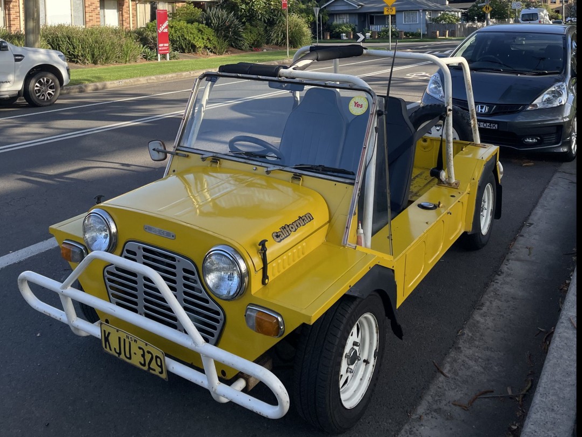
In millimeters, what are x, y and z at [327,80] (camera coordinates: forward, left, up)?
(3684, -218, 833)

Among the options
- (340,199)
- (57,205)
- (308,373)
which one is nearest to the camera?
(308,373)

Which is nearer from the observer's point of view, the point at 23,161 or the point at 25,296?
the point at 25,296

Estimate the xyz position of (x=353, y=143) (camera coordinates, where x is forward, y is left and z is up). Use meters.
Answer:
(3.56, -0.37, 0.44)

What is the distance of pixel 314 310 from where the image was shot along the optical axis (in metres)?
2.70

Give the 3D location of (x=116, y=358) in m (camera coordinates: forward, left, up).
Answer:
(3.82, 1.09, -0.88)

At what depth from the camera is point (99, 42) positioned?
22.1 meters

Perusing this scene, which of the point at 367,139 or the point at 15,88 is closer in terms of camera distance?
the point at 367,139

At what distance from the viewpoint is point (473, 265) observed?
5.37m

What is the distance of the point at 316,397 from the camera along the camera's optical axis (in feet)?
9.62

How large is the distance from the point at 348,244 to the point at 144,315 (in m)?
1.17

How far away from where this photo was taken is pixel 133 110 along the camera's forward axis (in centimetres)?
1291

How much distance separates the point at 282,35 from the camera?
33437 mm

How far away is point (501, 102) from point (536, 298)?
4.47 m

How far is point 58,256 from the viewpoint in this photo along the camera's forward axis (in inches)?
211

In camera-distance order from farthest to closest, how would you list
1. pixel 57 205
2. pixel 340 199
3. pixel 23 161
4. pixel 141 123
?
1. pixel 141 123
2. pixel 23 161
3. pixel 57 205
4. pixel 340 199

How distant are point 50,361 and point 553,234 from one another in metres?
4.82

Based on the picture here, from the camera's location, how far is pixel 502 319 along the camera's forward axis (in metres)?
4.48

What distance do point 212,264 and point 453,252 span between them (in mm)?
3285

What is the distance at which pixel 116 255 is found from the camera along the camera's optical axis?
120 inches

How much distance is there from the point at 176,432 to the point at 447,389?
160 centimetres

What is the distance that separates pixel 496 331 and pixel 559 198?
11.9ft

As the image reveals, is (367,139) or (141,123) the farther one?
(141,123)
